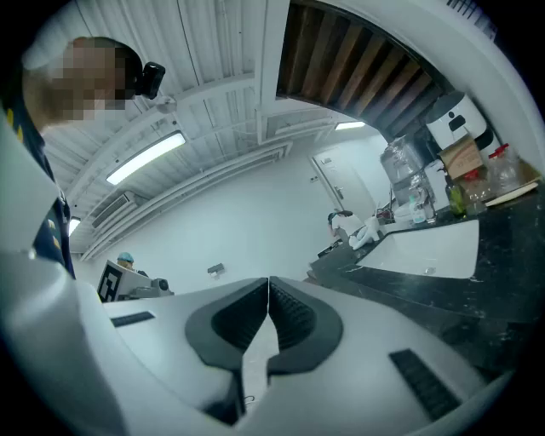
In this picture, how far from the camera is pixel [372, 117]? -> 4.6ft.
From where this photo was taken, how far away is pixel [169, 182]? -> 6.8ft.
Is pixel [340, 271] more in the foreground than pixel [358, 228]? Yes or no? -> Yes.
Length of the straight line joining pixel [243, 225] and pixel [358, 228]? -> 6.3ft.
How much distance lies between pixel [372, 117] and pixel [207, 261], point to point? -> 12.2ft.
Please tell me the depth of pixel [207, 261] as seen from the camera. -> 7.1ft.
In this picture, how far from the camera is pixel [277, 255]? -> 7.5ft.
